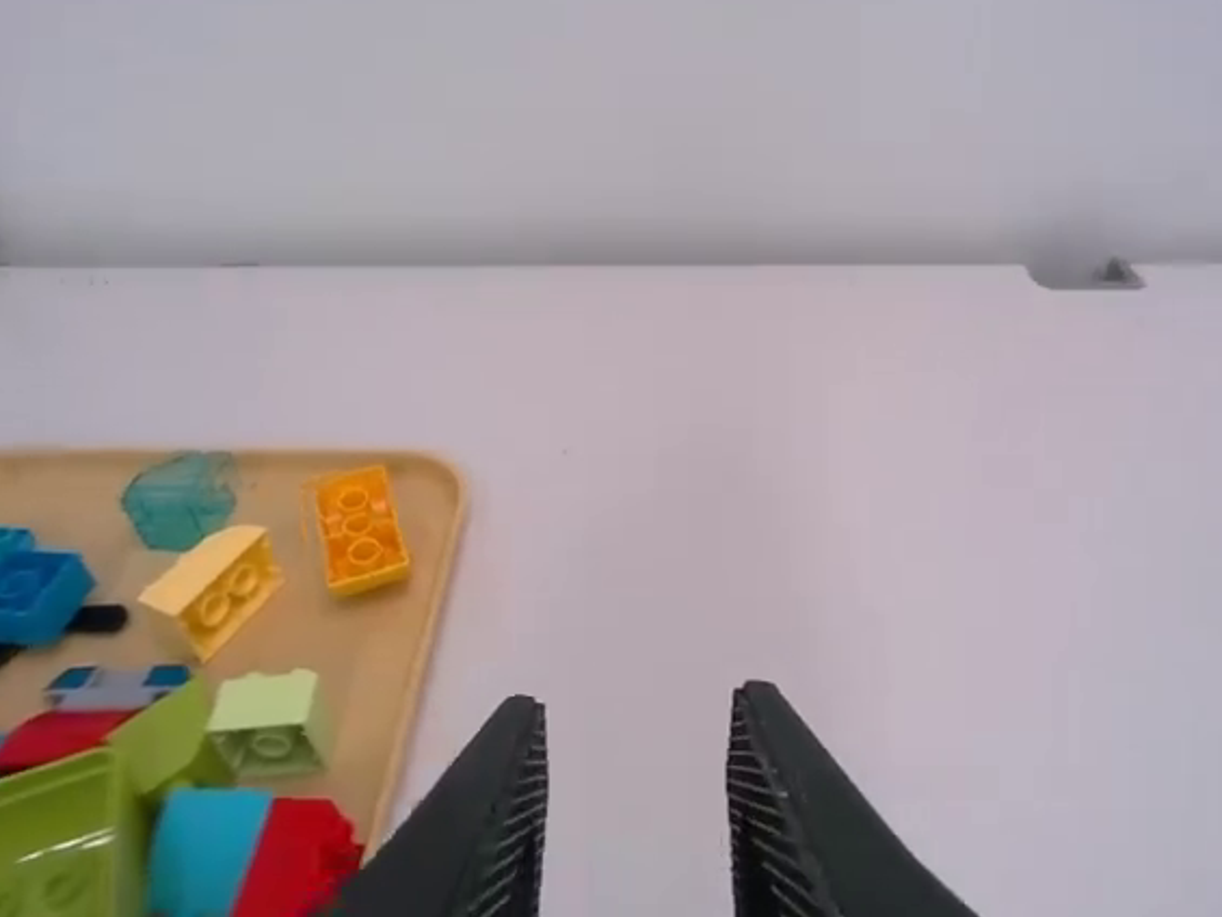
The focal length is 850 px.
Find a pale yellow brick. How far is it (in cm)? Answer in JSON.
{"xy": [215, 589], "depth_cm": 32.4}
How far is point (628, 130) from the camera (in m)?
0.525
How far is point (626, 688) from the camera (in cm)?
31.7
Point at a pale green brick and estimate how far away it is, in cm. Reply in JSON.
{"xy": [269, 719], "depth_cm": 27.1}
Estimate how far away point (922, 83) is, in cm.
50.3
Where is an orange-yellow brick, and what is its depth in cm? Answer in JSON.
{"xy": [362, 528], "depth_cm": 35.0}
